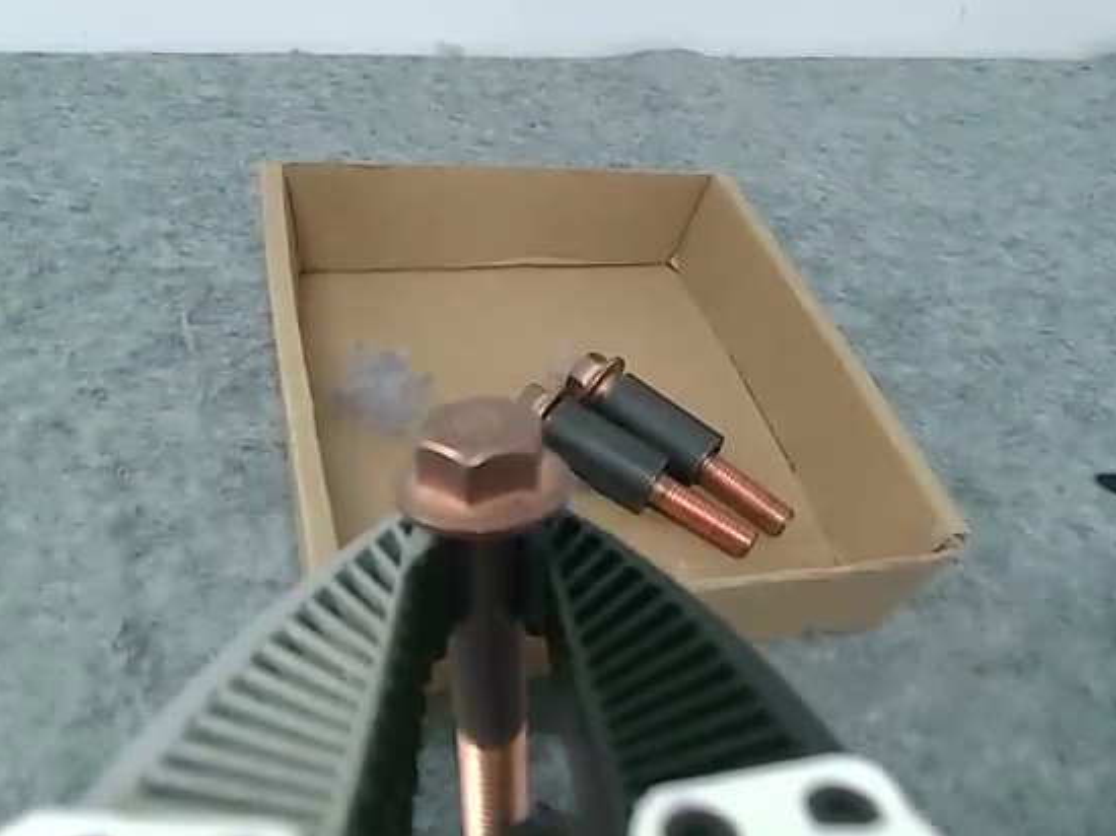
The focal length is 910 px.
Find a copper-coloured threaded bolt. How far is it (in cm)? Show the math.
Position in the image: (676, 500)
Edge pixels: (652, 487), (752, 545)
Size in pixels = sqrt((752 - 652)^2 + (545 - 487)^2) = 116 px
Physical size: about 2.9 cm
Distance from the camera = focal length * physical size / size in pixels = 910 * 2.9 / 116 = 22.8 cm
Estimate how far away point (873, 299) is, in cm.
33.6
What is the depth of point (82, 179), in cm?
27.9
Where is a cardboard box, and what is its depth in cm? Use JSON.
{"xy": [500, 272], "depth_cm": 29.0}
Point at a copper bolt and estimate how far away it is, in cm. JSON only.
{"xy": [481, 483], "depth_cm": 10.8}
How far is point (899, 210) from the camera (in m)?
0.38
